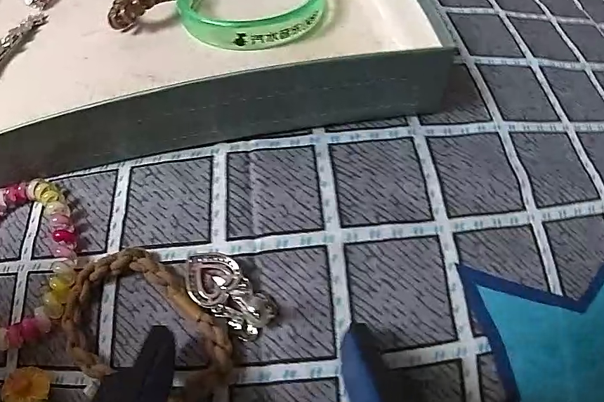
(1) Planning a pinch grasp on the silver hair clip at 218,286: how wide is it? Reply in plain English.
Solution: A gripper closing on the silver hair clip at 218,286 needs an opening of about 1.6 centimetres.
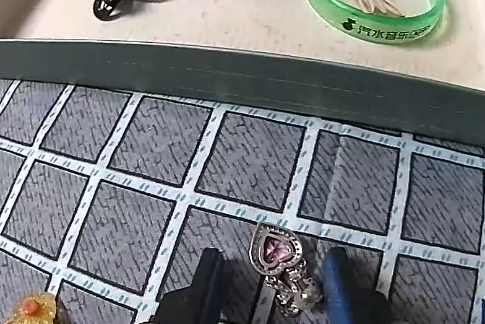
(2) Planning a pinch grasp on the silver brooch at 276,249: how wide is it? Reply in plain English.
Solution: A gripper closing on the silver brooch at 276,249 needs an opening of about 1.5 centimetres.
